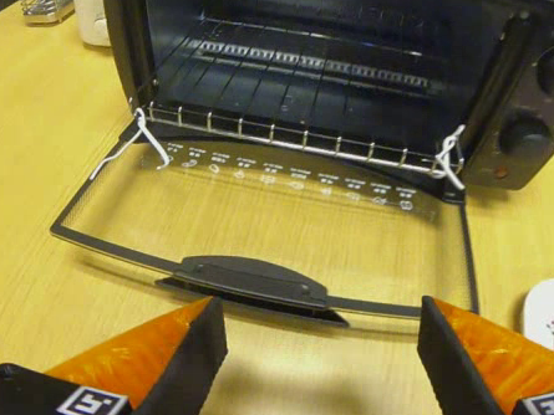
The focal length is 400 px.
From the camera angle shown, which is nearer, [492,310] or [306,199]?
[492,310]

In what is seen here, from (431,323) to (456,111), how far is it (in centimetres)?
19.7

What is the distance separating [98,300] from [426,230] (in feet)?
0.765

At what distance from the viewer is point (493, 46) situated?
0.198 m

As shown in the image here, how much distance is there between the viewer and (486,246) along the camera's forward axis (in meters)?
0.269

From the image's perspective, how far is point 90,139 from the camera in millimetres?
331

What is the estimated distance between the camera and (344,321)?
0.226m

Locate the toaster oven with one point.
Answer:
[359,44]

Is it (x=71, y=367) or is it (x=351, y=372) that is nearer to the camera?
(x=71, y=367)

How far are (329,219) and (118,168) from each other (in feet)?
0.576

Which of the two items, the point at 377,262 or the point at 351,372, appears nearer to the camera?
the point at 351,372

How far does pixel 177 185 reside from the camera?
0.304m

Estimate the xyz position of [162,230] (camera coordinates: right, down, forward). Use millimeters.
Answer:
(-80, 20, 274)

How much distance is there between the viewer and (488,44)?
205 millimetres

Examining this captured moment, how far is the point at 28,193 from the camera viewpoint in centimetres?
28.5

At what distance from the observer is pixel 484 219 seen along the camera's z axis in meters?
0.288

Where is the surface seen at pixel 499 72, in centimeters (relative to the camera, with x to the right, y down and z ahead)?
(13.5, -9.1, 20.3)

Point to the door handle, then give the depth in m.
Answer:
(253,283), 0.214 m

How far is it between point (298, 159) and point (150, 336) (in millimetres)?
235
